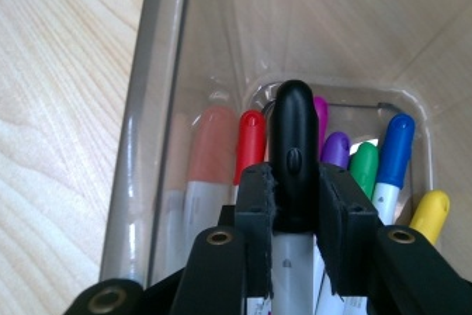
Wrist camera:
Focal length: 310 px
The true width of the black-capped marker is 0.6 in.
The object referred to as the black-capped marker is roughly 2.1 in long.
